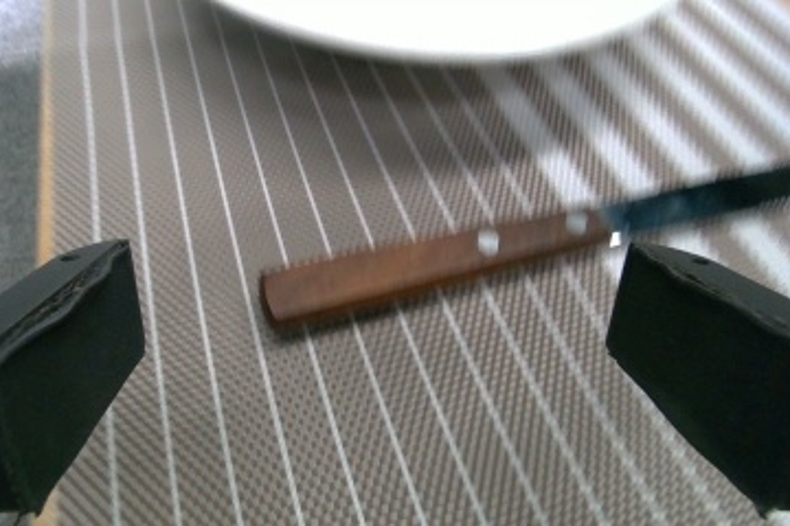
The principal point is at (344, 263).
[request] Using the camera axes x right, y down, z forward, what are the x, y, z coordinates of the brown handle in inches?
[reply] [-0.3, 0.3, 4.9]
